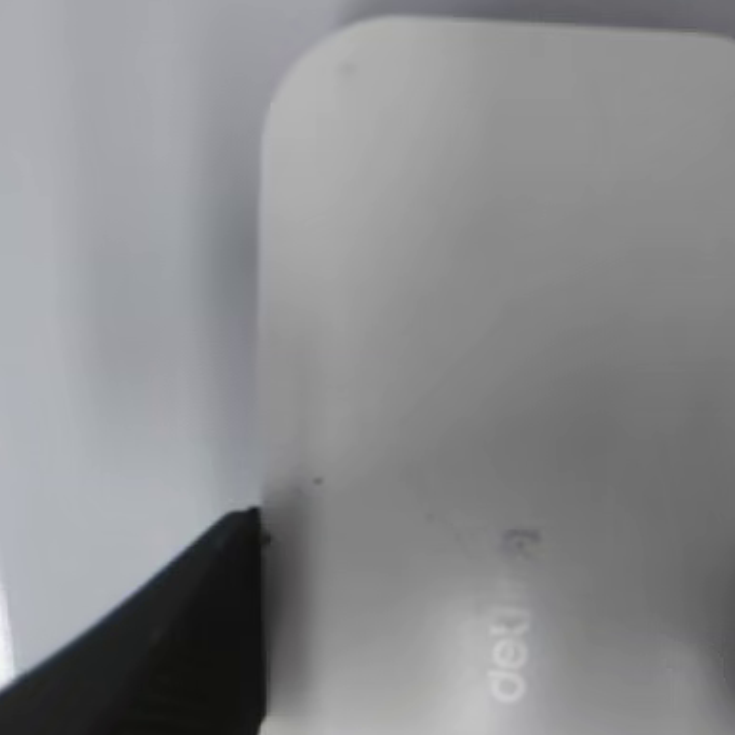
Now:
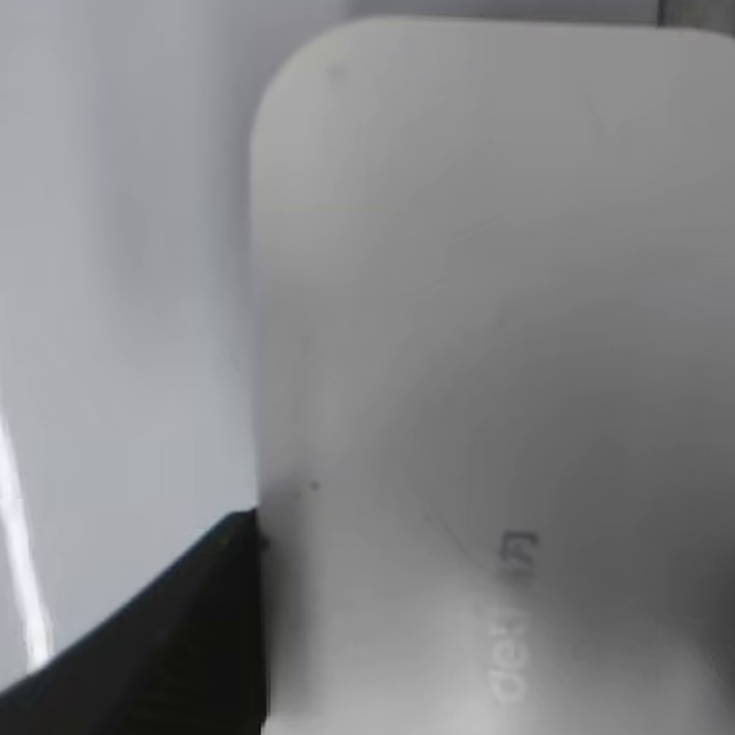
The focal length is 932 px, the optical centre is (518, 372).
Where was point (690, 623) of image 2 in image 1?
moved
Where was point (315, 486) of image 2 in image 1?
moved
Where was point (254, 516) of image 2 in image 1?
on the gripper
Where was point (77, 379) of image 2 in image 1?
out of view
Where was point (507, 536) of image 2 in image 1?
moved
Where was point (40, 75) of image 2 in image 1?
out of view
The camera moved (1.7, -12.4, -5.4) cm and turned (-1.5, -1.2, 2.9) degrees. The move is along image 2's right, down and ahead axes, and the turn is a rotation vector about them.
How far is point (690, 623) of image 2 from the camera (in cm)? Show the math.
Same point in image 1: it moved, so can't triangulate
Depth ≈ 11.4 cm
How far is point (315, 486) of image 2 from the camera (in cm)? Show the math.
Same point in image 1: it moved, so can't triangulate
Depth ≈ 11.2 cm
